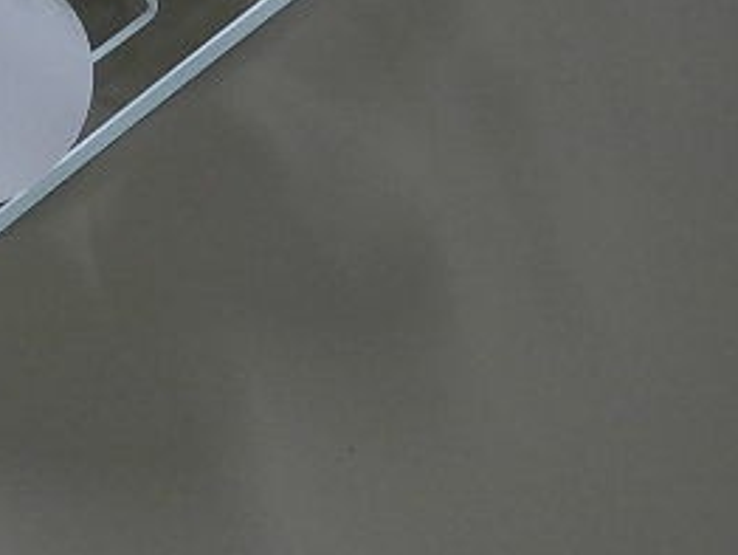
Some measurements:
Between pixel (69, 122) and pixel (485, 429), the one lying at greater depth is pixel (485, 429).
From pixel (63, 9) to pixel (69, 122) it is 3.2 cm.
The distance between the lens and pixel (711, 525) is 42.2 cm.
Ranking pixel (401, 108) and pixel (63, 9) by depth, the farther comes out as pixel (401, 108).
The vector from pixel (452, 238) to pixel (401, 108) has a length of 4.9 cm.
Pixel (711, 525) and pixel (485, 429) sit about 7.5 cm from each other.
